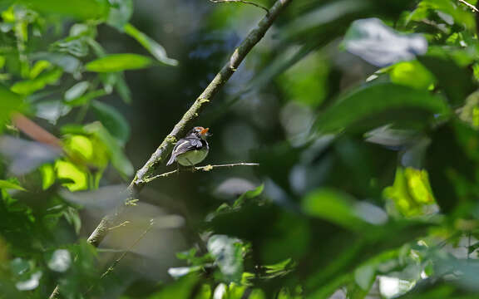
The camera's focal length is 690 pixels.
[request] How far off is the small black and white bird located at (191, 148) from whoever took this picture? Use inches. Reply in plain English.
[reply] The small black and white bird located at (191, 148) is at a depth of 43.4 inches.
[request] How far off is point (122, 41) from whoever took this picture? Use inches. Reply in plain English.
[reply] Point (122, 41) is at a depth of 43.3 inches.
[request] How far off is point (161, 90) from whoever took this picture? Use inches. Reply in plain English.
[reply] Point (161, 90) is at a depth of 40.3 inches.
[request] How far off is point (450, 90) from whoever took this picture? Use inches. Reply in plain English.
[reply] Point (450, 90) is at a depth of 23.1 inches.
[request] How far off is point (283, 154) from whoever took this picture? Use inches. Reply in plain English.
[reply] Point (283, 154) is at a depth of 22.0 inches.
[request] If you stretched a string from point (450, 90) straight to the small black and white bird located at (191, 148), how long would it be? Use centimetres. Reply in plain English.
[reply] A string stretched from point (450, 90) to the small black and white bird located at (191, 148) would measure 57.8 centimetres.
